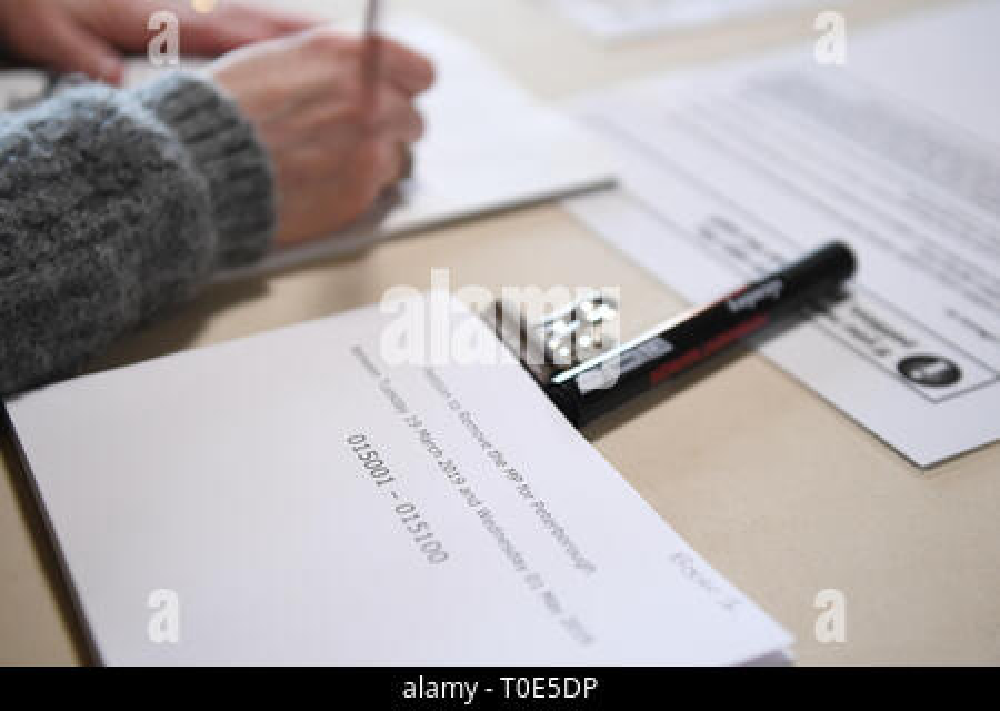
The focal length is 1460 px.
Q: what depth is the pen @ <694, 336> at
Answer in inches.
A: 20.8 in.
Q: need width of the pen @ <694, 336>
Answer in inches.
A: 0.7 in.
